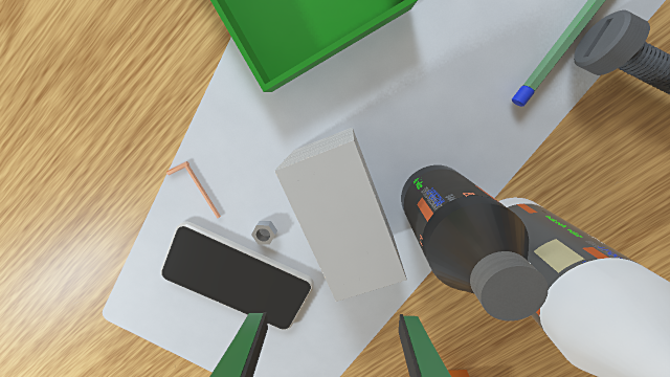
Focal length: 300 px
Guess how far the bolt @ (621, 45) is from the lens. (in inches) Approx. 7.6 in
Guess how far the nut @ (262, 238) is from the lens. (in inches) Approx. 11.1 in
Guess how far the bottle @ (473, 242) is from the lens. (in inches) Approx. 6.2 in
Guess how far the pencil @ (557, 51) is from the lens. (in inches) Approx. 8.7 in
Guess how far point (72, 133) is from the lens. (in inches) Approx. 10.4 in
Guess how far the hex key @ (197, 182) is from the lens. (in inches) Approx. 10.6 in
